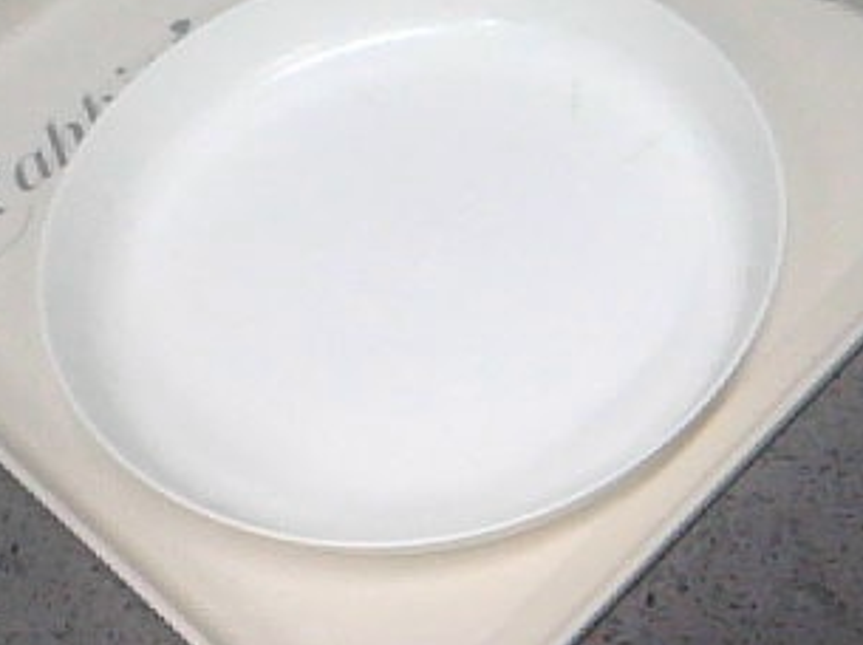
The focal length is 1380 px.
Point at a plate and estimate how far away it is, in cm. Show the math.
Pixel: (408, 256)
Endpoints: (43, 253), (782, 253)
Span in pixels = 782 − 43 = 739 px
Actual span ≈ 18.4 cm
Distance from the camera = focal length × actual span ÷ span in pixels = 1380 × 18.4 ÷ 739 = 34.4 cm
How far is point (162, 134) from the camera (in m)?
0.376
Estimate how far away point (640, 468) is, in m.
0.314
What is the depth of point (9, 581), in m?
0.327
